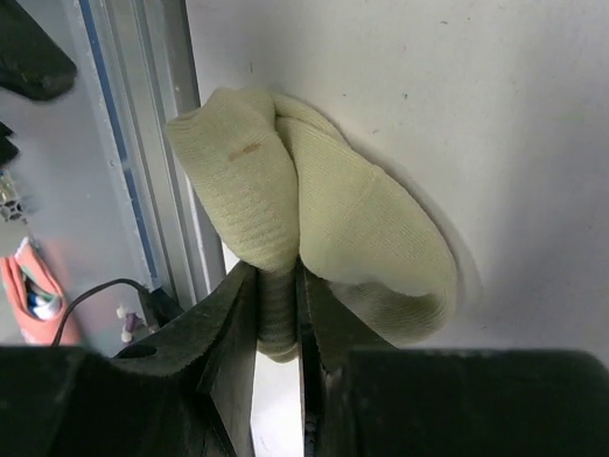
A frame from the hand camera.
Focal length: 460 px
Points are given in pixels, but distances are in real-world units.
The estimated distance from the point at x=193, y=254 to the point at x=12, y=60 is 16 centimetres.
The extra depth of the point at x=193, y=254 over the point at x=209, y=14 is 9 centimetres.
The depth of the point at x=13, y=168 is 55 centimetres.
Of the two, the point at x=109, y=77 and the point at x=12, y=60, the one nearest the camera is the point at x=12, y=60.
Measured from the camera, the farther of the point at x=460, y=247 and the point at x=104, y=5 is the point at x=104, y=5.
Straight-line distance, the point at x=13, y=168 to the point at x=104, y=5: 45 centimetres.
